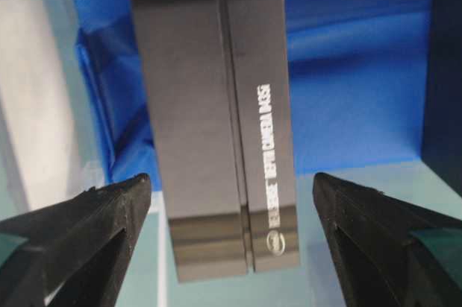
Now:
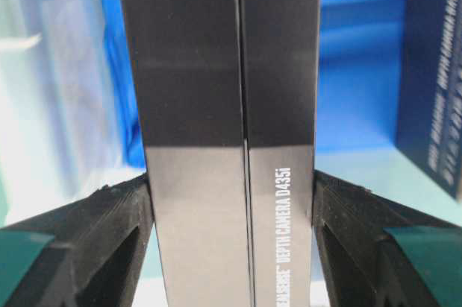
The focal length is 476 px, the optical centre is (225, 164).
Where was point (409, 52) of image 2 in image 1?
[437, 53]
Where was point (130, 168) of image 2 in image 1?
hidden
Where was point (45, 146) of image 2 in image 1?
out of view
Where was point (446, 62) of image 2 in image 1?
out of view
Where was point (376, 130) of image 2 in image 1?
[398, 142]
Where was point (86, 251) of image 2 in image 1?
on the gripper
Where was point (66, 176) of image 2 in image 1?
hidden
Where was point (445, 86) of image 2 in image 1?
out of view
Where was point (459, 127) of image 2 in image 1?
out of view
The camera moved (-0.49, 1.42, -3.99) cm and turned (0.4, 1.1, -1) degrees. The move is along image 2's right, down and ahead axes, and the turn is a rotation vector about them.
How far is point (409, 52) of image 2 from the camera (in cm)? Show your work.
Match in image 1: (437, 53)
Lens distortion: small
Without the rotation = (437, 53) rotated by (-0.4, -1.1, 1) degrees = (428, 61)
Parallax in x = 428 - 409 = 19 px
Pixels from centre = 428 - 225 = 203 px
Depth = (focal length × move right - pixels from centre × move ahead) / parallax = (476 × (-0.49) - 203 × (-3.99)) / 19 = (-233.24 - (-809.97)) / 19 = 576.73 / 19 = 30.4 cm
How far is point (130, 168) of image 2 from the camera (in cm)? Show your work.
Match in image 1: hidden, so can't triangulate
Depth ≈ 32.6 cm
